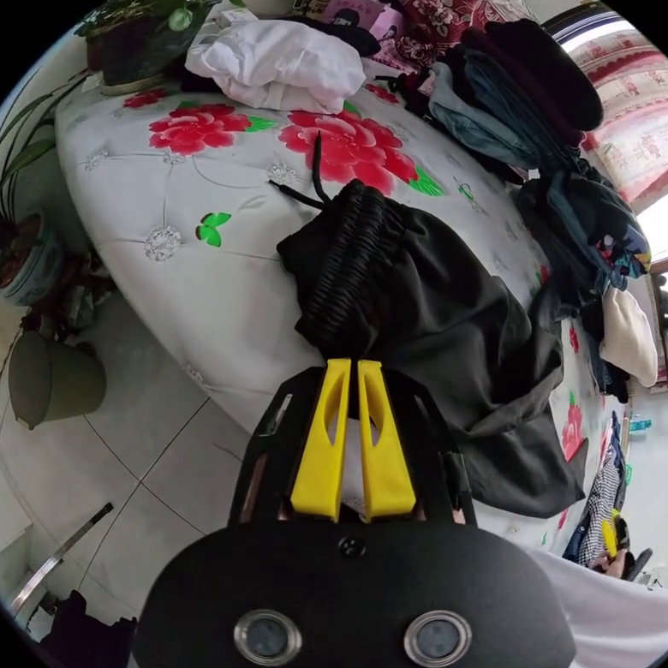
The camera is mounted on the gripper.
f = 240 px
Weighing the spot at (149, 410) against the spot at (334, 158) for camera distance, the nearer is the spot at (334, 158).
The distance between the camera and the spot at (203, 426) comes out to 81 cm.
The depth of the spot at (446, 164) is 35 cm.
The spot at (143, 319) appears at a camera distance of 18 cm.
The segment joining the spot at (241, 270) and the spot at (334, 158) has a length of 19 cm.
